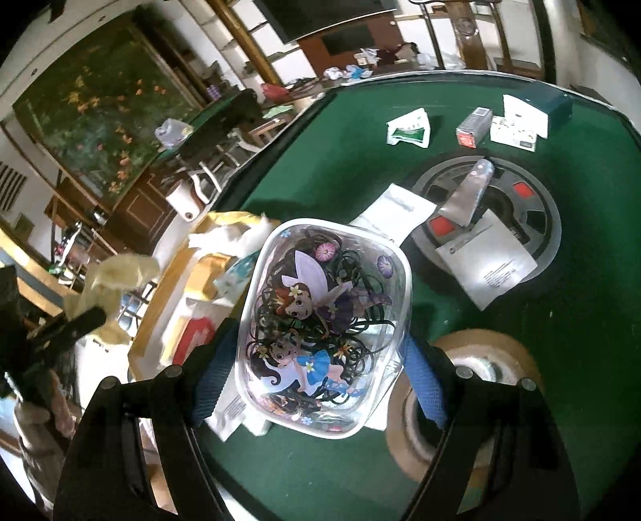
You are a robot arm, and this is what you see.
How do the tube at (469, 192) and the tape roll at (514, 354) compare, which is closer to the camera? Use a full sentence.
Looking at the tube at (469, 192) and the tape roll at (514, 354), the camera sits closer to the tape roll.
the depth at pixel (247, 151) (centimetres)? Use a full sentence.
Relative to the camera, pixel (247, 151) sits at a depth of 256.6 centimetres.
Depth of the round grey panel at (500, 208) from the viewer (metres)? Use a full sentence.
From the lens, the round grey panel at (500, 208) is about 0.212 metres away.
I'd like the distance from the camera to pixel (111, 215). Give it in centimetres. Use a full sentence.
The range from the camera to pixel (111, 215) is 203.0 centimetres.
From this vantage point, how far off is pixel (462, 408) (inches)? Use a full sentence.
Measured from the camera, pixel (462, 408) is 2.2 inches away.
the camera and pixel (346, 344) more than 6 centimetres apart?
yes
